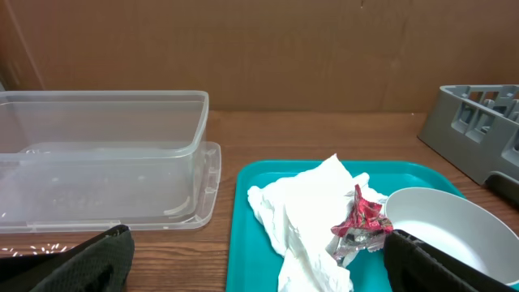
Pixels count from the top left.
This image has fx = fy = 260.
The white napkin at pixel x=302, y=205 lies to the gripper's right.
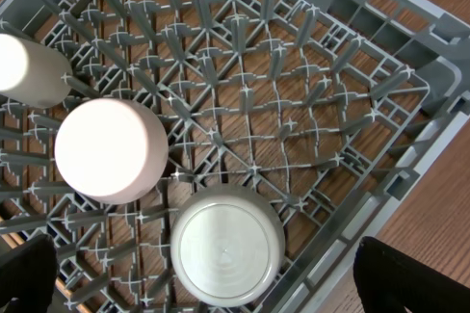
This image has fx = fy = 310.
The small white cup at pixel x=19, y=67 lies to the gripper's left.
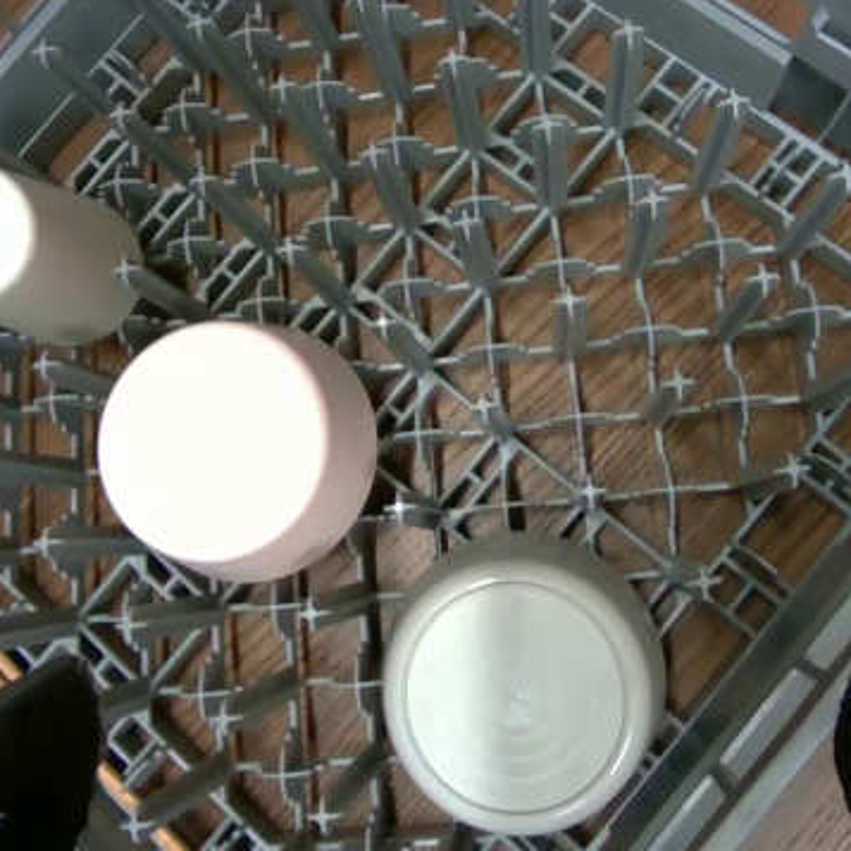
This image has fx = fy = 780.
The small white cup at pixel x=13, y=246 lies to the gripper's left.
